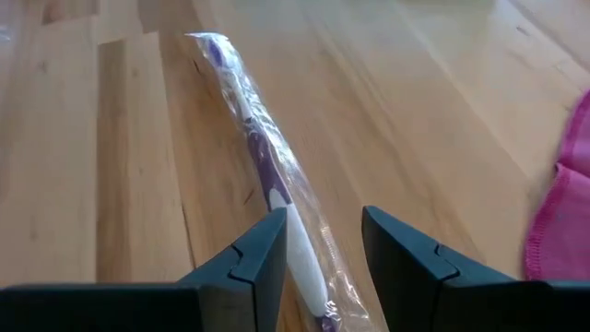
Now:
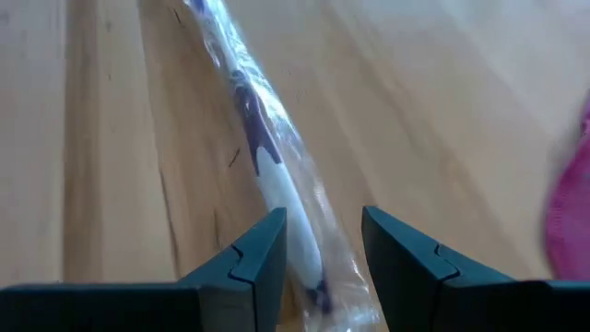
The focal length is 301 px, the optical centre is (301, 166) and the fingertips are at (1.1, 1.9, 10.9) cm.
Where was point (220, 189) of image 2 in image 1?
[236, 224]
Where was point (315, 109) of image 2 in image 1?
[321, 155]
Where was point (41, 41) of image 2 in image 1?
[76, 87]
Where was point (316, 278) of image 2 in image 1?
[322, 308]
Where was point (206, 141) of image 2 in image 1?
[223, 183]
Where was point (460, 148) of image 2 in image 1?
[450, 191]
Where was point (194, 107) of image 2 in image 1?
[212, 151]
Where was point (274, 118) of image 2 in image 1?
[284, 163]
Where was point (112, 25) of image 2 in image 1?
[139, 73]
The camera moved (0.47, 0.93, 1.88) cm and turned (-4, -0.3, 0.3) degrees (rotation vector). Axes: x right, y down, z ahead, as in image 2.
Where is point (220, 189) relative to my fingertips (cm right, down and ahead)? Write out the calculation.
Match in image 1: (236, 224)
Lens distortion: small
With the camera's turn undone = (236, 224) rotated by (4, 0.3, -0.3) degrees = (239, 203)
Parallax in x = 239 − 220 = 19 px
Pixels from centre = 239 − 301 = -62 px
Depth = (focal length × move right − pixels from centre × move ahead) / parallax = (301 × 0.47 − (-62) × 1.88) / 19 = (141.47 − (-116.56)) / 19 = 258.03 / 19 = 13.6 cm
Right of the camera = (x − centre x) × depth / focal length = (220 − 301) × 13.6 / 301 = -3.7 cm
Down from the camera = (y − centre y) × depth / focal length = (189 − 166) × 13.6 / 301 = 1.0 cm
From the fingertips = (right, down, depth) − fingertips = (-3.7, 1.0, 13.6) − (1.1, 1.9, 10.9) = (-4.8, -0.9, 2.7) cm
Between the fingers? no
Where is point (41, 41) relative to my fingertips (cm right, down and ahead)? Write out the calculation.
Match in image 1: (76, 87)
Lens distortion: small
With the camera's turn undone = (76, 87) rotated by (4, 0.3, -0.3) degrees = (73, 66)
Parallax in x = 73 − 41 = 32 px
Pixels from centre = 73 − 301 = -228 px
Depth = (focal length × move right − pixels from centre × move ahead) / parallax = (301 × 0.47 − (-228) × 1.88) / 32 = (141.47 − (-428.64)) / 32 = 570.11 / 32 = 17.8 cm
Right of the camera ≈ -15.6 cm
Down from the camera ≈ -7.4 cm
From the fingertips = (right, down, depth) − fingertips = (-15.6, -7.4, 17.8) − (1.1, 1.9, 10.9) = (-16.7, -9.3, 6.9) cm
Between the fingers? no
